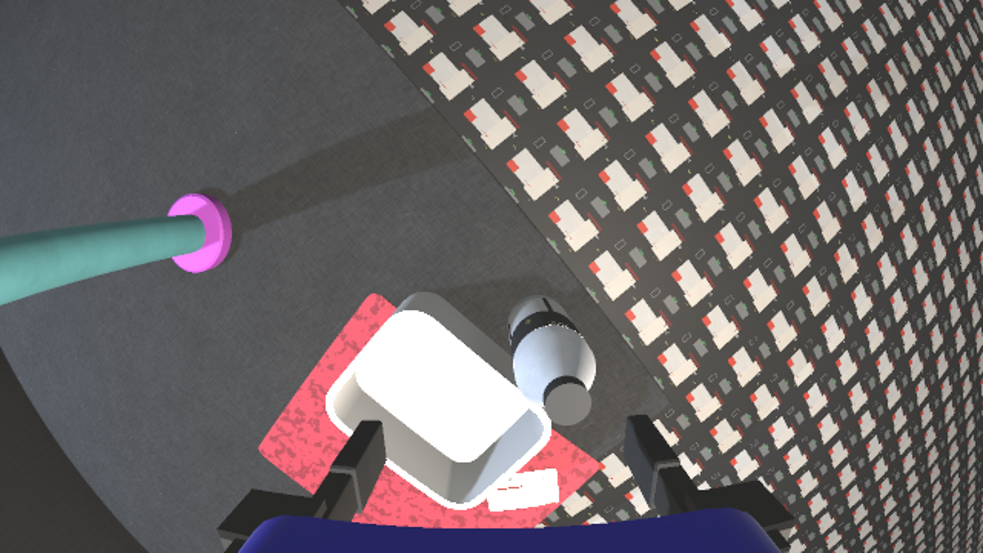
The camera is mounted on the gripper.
| TCP correction for the card | 3.1 cm to the right, then 26.0 cm down |
| range to the bottle from gripper tips | 20.0 cm |
| TCP to the bin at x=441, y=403 along tool axis | 35.1 cm |
| side shift to align with the spot at x=381, y=410 | 13.0 cm to the left |
| the spot at x=320, y=189 separation from fingertips | 40.1 cm |
